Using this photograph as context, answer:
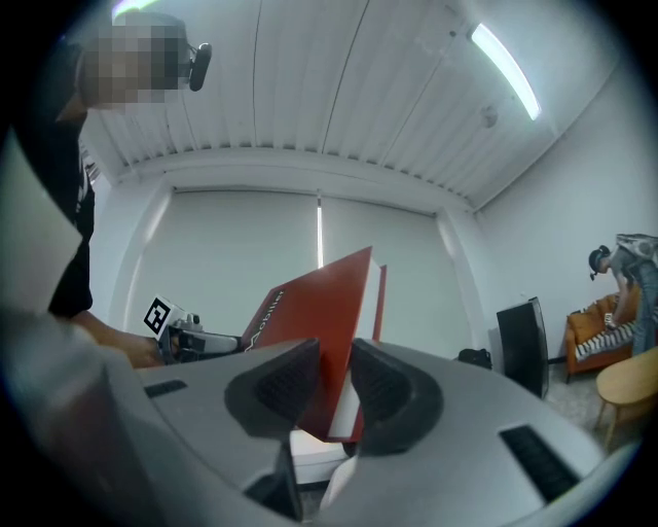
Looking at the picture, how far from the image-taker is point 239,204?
1.38 meters

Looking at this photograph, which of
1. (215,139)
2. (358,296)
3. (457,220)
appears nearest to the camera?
(358,296)

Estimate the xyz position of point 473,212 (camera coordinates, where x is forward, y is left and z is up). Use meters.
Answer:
(2.181, -2.536, 0.900)

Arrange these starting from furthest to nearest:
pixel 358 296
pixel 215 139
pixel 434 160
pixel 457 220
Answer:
pixel 457 220 > pixel 434 160 > pixel 215 139 > pixel 358 296

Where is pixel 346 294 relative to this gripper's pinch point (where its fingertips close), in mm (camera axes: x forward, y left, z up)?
(31, -19, 24)

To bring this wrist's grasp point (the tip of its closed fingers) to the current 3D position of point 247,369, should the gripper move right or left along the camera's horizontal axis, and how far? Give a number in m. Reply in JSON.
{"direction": "left", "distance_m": 0.033}

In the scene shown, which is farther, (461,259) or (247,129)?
(461,259)

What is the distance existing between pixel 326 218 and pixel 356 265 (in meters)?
1.47

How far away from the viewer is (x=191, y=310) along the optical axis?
901mm

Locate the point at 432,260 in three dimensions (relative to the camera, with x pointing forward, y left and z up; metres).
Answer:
(1.699, -1.195, 0.014)

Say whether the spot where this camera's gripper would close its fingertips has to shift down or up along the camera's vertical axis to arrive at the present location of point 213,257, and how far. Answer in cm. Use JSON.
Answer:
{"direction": "up", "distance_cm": 8.8}

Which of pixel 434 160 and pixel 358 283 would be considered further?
pixel 434 160

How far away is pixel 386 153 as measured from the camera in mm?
1554

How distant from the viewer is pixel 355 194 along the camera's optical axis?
68.87 inches

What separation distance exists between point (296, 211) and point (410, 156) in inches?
60.01

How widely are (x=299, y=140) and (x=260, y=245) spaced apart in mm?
1161

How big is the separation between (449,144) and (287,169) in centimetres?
192.9

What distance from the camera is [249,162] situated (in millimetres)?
1285

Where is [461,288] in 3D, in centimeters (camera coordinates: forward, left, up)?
(164.3, -162.7, -34.0)

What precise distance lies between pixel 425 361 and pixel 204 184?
216.0 centimetres

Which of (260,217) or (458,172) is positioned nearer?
(260,217)

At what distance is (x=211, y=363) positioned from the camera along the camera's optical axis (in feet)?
0.19

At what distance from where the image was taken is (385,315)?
1268mm

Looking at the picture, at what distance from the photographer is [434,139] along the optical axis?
4.313 feet

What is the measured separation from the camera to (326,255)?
4.502 feet

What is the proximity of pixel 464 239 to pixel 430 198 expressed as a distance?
740 millimetres

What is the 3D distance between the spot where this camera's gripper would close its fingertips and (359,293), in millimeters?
46
